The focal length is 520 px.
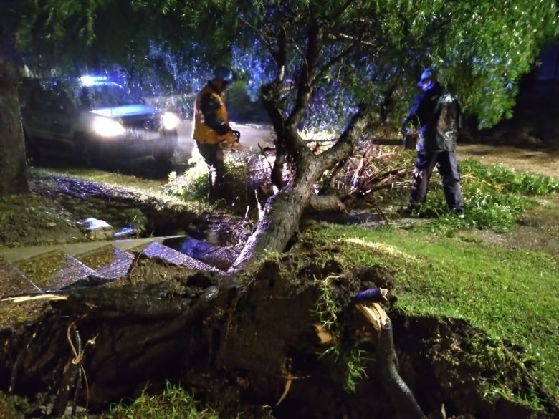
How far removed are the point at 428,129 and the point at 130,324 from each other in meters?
4.57

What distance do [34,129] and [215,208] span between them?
227 inches

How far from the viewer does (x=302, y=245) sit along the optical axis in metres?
5.16

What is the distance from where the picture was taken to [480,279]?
4.19m

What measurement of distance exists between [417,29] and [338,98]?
201cm

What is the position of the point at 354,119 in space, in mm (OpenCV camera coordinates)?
(1014, -1223, 7016)

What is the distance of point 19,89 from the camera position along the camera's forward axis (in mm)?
10867

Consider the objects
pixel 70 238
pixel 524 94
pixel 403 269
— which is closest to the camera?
pixel 403 269

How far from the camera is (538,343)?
10.5ft

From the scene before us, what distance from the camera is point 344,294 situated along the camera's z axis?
10.0ft

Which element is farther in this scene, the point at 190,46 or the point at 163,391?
the point at 190,46

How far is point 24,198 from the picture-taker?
647cm

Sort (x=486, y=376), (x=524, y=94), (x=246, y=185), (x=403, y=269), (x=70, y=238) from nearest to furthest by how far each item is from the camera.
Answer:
(x=486, y=376) → (x=403, y=269) → (x=70, y=238) → (x=246, y=185) → (x=524, y=94)

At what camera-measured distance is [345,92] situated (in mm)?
7438

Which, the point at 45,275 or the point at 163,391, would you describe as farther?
the point at 45,275

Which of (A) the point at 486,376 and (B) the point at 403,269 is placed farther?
(B) the point at 403,269

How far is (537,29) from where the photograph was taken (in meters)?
6.88

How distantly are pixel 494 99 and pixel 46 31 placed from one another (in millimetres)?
5375

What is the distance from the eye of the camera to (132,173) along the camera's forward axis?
10445mm

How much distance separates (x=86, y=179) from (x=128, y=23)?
14.4 ft

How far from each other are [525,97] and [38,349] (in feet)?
47.0

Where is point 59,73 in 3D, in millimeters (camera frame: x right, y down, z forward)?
(-2595, -1603, 6102)

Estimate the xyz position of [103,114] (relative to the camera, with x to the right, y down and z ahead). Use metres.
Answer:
(-3.54, -1.92, 10.41)
